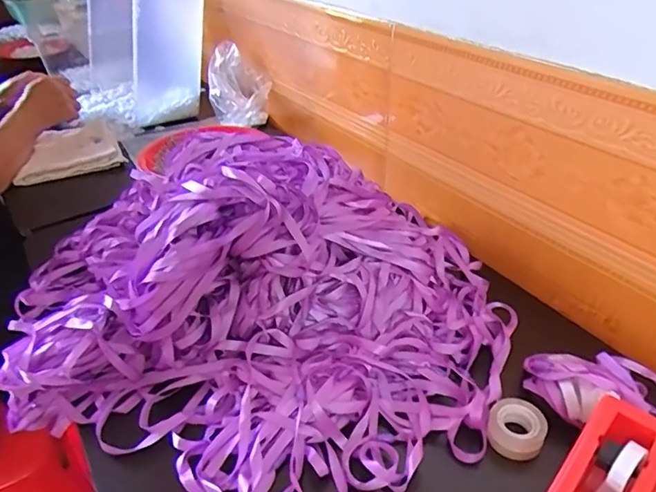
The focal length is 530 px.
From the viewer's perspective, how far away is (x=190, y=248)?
0.513 metres

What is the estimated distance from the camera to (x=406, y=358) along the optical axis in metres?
0.533

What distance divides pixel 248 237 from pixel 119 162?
620 millimetres

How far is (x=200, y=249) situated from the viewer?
0.511 metres

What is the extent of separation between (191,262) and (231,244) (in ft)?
0.141

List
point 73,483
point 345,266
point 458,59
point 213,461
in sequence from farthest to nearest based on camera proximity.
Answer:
point 73,483 > point 458,59 > point 345,266 > point 213,461

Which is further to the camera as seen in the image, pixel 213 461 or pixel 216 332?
pixel 216 332

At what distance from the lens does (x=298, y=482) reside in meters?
0.437

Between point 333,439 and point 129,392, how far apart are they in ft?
0.688

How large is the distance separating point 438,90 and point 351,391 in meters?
0.408

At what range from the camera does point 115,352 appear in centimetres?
54.1

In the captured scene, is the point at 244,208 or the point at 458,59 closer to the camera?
the point at 244,208

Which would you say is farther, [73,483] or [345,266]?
[73,483]

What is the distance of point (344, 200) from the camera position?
0.632 metres

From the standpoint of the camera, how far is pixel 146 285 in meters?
0.508

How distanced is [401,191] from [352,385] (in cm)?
40.5

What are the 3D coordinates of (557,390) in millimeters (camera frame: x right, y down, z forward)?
(209, 132, 484)

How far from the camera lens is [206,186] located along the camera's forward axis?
1.754 ft

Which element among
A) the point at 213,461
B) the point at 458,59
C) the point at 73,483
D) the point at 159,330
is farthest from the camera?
the point at 73,483

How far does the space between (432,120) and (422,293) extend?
26.7 centimetres

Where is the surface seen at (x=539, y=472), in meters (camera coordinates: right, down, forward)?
(0.182, 0.195, 0.456)

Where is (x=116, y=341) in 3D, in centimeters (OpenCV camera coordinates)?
(-21.8, 9.9, 54.7)

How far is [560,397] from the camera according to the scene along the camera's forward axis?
0.480m
